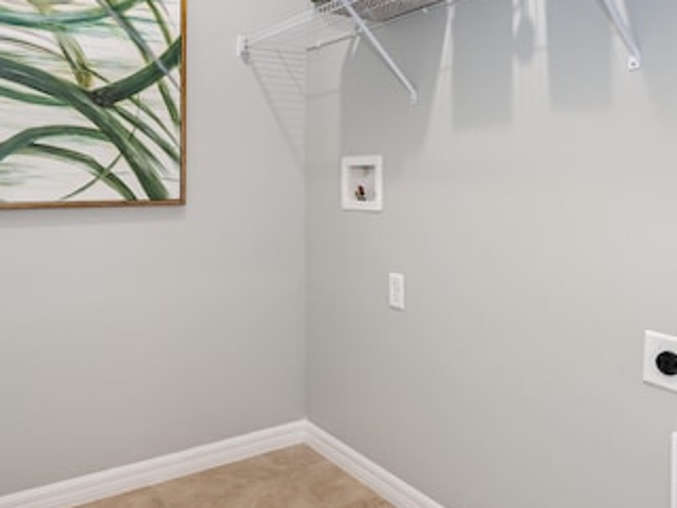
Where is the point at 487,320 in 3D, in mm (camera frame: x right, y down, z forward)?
(401, 172, 1757)

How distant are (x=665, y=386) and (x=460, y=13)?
1.06 metres

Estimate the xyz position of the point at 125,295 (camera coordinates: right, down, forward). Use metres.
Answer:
(-0.71, 0.13, 2.17)

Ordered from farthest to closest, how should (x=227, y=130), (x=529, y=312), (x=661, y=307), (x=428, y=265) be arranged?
1. (x=227, y=130)
2. (x=428, y=265)
3. (x=529, y=312)
4. (x=661, y=307)

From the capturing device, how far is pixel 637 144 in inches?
52.8

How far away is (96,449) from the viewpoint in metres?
2.18

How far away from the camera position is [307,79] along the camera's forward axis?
242 cm

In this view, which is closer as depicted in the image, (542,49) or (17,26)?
(542,49)

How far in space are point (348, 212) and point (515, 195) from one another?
2.50 feet

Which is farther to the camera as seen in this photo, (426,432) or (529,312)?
(426,432)

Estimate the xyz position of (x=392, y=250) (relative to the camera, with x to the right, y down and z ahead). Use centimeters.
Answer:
(17, -2, 207)

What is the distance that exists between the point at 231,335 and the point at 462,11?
55.0 inches

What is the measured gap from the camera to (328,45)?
2271mm

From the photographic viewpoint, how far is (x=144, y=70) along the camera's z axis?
6.84 ft

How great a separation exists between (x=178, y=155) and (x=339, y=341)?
88 cm

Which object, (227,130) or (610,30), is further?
(227,130)

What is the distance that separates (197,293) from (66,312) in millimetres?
438

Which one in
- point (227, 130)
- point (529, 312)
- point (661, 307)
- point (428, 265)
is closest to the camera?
point (661, 307)

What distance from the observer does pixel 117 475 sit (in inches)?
87.2

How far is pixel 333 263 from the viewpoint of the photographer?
93.7 inches

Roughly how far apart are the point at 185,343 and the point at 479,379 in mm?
1050

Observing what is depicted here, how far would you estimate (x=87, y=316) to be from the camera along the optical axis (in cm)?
211

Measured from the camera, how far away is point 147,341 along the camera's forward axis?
2.23m
